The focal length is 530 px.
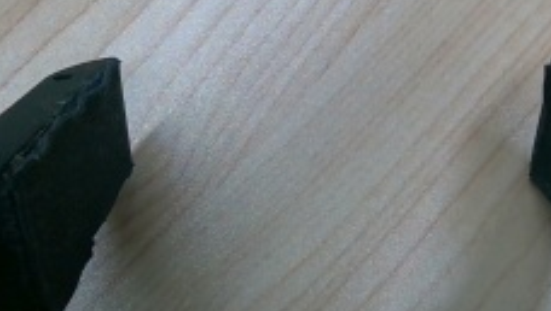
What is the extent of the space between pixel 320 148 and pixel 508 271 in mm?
42

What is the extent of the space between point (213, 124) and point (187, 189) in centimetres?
1.4

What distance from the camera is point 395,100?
4.24 inches

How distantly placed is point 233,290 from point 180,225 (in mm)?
16

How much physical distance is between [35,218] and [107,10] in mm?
64

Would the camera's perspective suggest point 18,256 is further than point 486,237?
No

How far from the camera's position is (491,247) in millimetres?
98

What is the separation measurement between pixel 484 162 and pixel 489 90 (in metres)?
0.016

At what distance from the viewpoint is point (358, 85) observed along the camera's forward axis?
0.109 m

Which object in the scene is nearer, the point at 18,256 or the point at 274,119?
the point at 18,256

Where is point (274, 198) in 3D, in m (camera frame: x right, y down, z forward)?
(0.000, 0.008, 0.102)

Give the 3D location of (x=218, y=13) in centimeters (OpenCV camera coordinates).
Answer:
(-1.3, -3.2, 11.5)

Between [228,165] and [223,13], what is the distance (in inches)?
1.39

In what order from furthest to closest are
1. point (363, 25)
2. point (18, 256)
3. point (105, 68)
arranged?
point (363, 25) > point (105, 68) > point (18, 256)

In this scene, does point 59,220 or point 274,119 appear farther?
point 274,119

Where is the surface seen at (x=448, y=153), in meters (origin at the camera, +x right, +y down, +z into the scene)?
(0.035, -0.001, 0.104)

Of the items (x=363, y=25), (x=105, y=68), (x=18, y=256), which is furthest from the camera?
(x=363, y=25)

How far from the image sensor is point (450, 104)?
0.350ft

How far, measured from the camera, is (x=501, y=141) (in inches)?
4.09

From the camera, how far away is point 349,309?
96 mm

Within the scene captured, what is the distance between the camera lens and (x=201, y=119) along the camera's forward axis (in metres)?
0.108

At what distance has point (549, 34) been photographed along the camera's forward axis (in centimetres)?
11.1

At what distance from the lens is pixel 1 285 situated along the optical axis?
0.220 feet
